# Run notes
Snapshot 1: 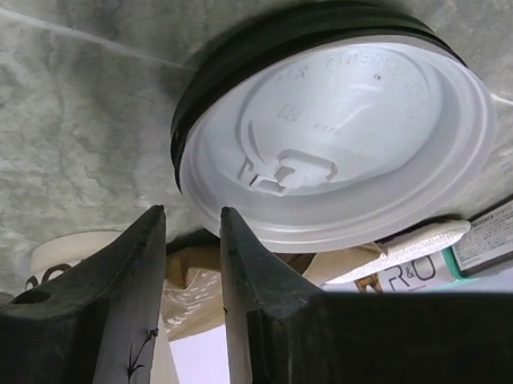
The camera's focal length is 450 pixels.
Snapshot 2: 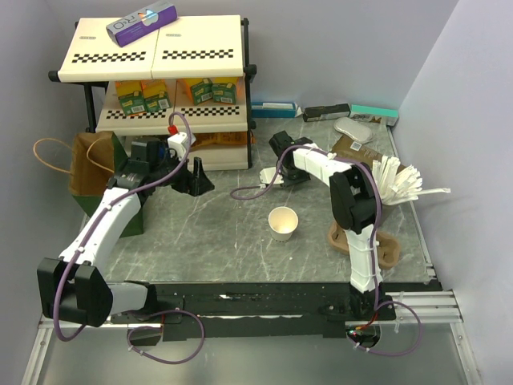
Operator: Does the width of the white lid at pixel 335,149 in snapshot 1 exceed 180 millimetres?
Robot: nope
